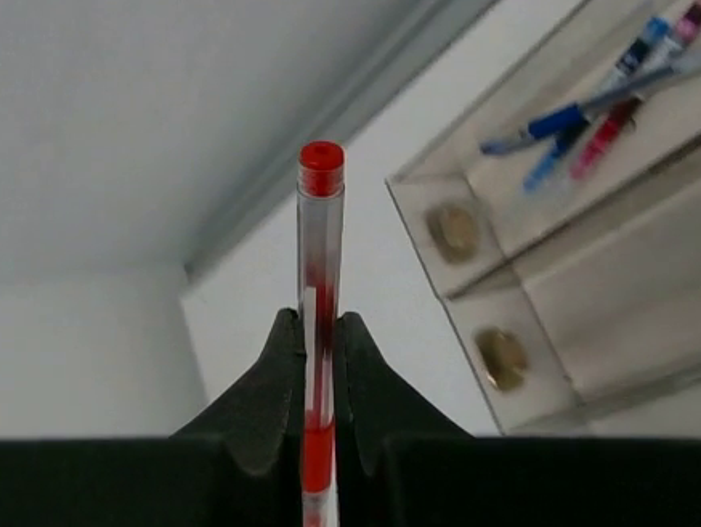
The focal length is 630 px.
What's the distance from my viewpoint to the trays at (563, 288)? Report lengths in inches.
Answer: About 14.5 inches.
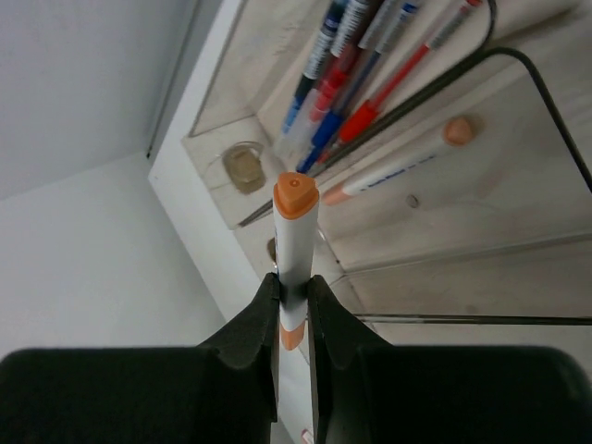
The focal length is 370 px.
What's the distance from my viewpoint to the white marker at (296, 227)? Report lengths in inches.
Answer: About 4.3 inches.
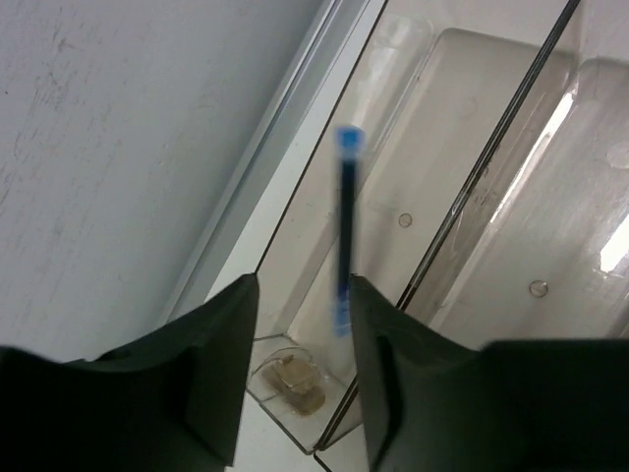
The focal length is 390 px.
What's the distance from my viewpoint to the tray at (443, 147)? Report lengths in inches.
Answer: About 8.7 inches.
